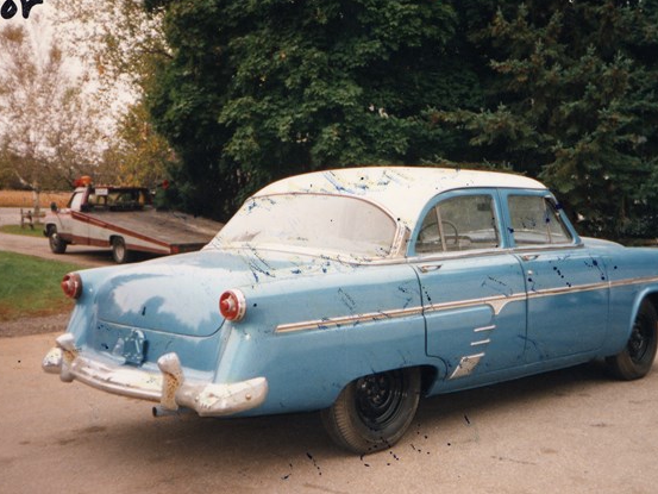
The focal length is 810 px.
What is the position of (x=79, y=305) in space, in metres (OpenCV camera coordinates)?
(-1.62, 0.38, 5.33)

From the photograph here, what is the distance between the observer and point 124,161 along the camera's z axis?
107 feet

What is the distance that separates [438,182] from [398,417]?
164 cm

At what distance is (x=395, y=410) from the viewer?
16.6ft

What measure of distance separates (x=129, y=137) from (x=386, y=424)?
27.3 meters

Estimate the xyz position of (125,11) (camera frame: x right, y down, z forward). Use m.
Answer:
(-7.10, -8.23, 28.70)

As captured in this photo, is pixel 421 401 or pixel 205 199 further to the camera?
pixel 205 199

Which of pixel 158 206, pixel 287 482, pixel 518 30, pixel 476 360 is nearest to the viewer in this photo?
pixel 287 482

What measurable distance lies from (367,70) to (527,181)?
40.9ft

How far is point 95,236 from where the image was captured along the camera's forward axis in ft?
61.5

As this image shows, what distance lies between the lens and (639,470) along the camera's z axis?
4500mm

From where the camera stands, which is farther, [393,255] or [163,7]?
[163,7]

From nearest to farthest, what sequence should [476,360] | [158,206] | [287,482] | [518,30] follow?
1. [287,482]
2. [476,360]
3. [518,30]
4. [158,206]

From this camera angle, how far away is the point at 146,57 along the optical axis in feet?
95.8

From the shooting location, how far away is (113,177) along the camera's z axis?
43.8 metres

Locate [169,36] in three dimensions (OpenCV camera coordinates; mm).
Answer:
(-3791, -5013, 19520)

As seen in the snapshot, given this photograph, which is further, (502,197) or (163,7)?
(163,7)

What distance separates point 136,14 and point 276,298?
87.2ft

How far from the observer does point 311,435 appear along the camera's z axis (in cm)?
534

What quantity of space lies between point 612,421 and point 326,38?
1383 cm

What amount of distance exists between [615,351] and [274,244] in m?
3.03

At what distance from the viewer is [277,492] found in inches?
169

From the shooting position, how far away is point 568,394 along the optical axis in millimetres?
6372
